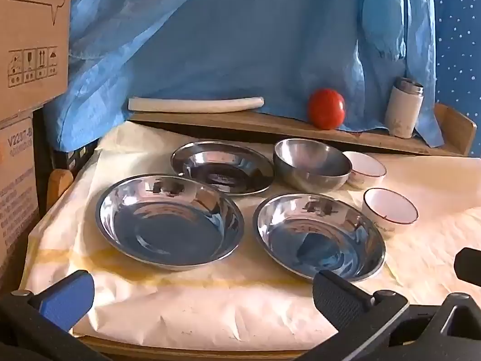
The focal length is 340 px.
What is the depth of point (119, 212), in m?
0.40
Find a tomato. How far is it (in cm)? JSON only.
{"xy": [327, 106], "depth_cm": 52.8}
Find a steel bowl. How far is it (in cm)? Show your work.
Position in the image: (167, 221)
Opposite edges: (98, 202), (239, 240)
Size in pixels = sqrt((239 - 98)^2 + (240 - 202)^2) = 146 px
Actual size ≈ 16.7 cm
Distance = focal length * actual size / size in pixels = 340 * 16.7 / 146 = 38.9 cm
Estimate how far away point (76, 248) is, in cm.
33.6
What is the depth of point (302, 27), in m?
0.51
